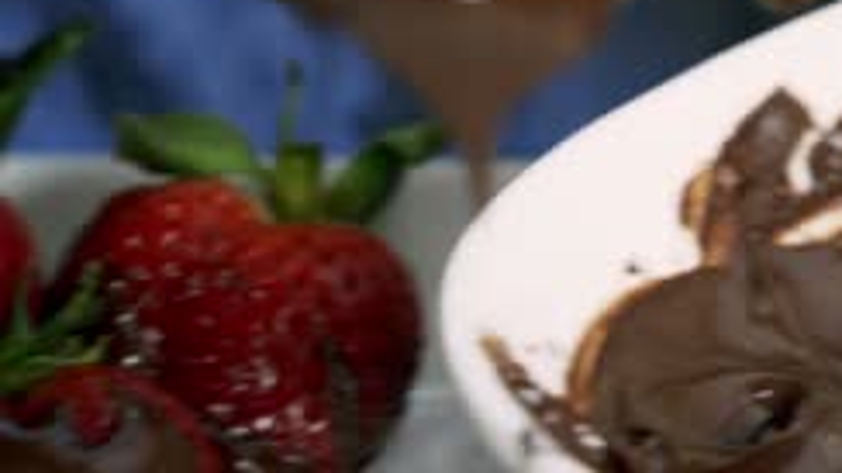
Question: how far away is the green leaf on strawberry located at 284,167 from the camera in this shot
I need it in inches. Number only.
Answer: 14.9

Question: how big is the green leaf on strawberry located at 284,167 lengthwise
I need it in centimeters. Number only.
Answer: 3.3

